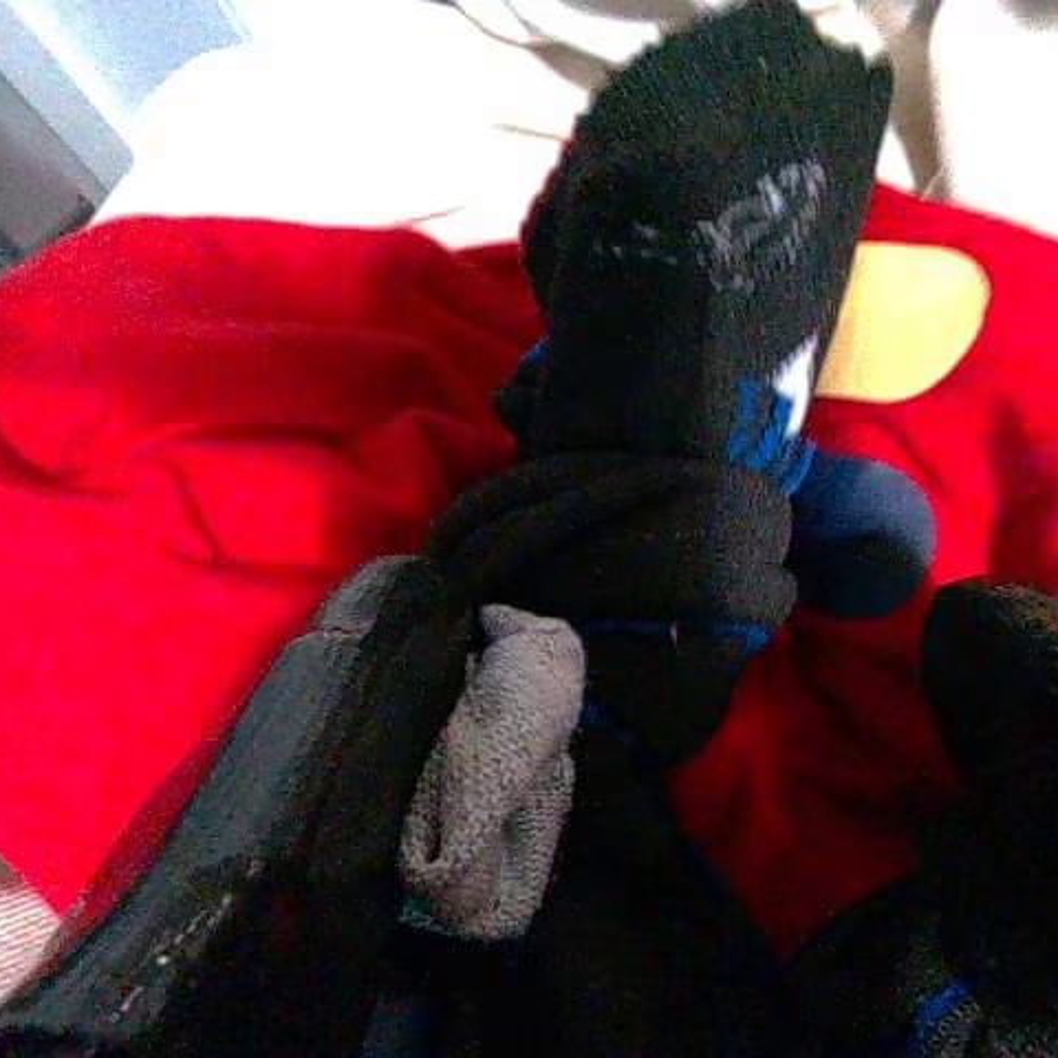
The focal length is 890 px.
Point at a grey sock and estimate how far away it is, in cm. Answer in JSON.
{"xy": [497, 761], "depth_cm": 8.4}
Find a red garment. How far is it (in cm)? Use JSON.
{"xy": [164, 463], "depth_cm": 11.7}
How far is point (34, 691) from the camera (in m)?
0.098
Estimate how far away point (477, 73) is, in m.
0.189
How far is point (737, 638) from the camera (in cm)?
10.8
